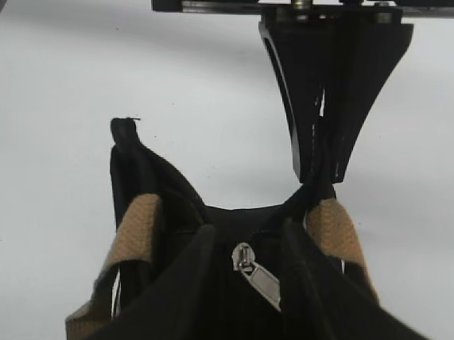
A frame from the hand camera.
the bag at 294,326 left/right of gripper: Right.
